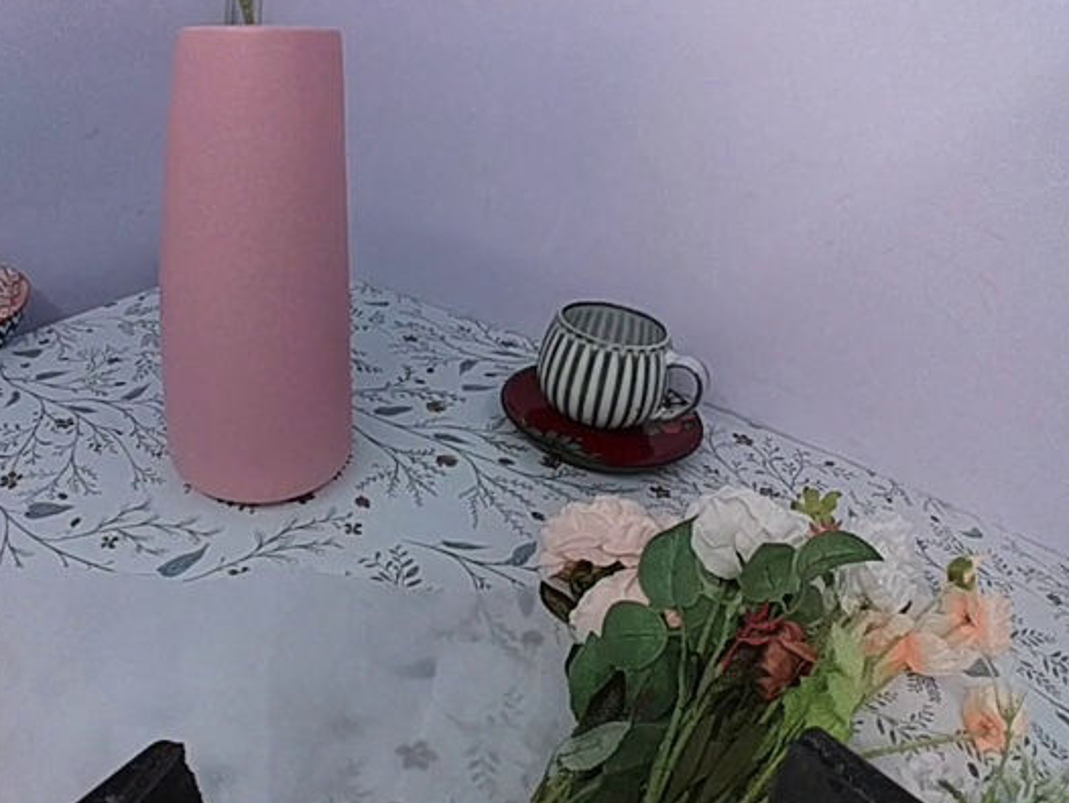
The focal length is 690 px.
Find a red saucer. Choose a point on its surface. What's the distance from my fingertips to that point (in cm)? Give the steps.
Where the fingertips would meet: at (487, 783), depth ≈ 9.3 cm
Red saucer: at (653, 444), depth ≈ 50.0 cm
Forward = object depth − fingertip depth = 50.0 − 9.3 = 40.7 cm
Right of the fingertips ≈ 12.8 cm
Down from the fingertips ≈ -4.1 cm
Straight-line distance = √(forward² + right² + down²) = √(40.7² + 12.8² + (-4.1)²) = 42.9 cm
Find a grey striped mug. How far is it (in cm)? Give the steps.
Position in the image: (608, 356)
Opposite edges: (539, 365), (702, 365)
Apparent span = 702 − 539 = 163 px
Actual span ≈ 12.0 cm
Depth = focal length × actual span ÷ apparent span = 690 × 12.0 ÷ 163 = 50.8 cm
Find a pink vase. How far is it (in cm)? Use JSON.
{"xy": [257, 208], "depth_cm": 31.8}
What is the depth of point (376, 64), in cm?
64.2
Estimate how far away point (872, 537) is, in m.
0.389
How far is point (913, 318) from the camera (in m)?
0.464
